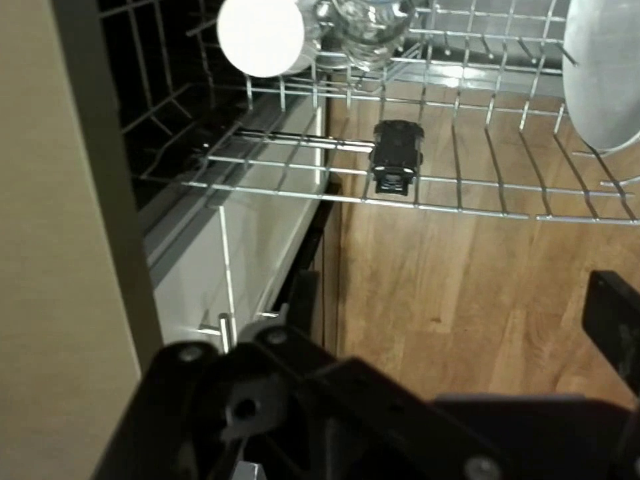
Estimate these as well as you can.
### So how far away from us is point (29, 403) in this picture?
45.8 cm

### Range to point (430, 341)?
158.9 cm

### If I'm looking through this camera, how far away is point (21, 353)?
42.2 cm

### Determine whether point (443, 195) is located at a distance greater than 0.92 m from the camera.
yes

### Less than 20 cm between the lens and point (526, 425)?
yes

